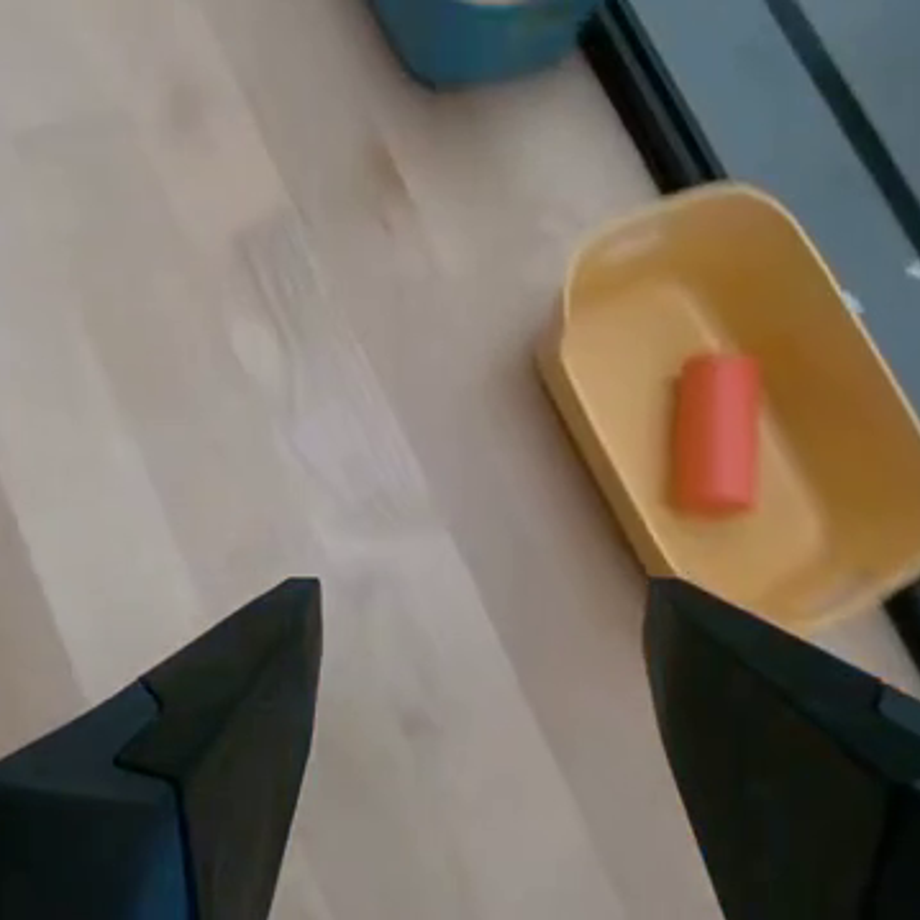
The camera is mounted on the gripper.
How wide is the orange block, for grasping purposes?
32 mm.
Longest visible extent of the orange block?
66 mm.
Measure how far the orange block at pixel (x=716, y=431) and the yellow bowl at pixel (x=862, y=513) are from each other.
66 mm.
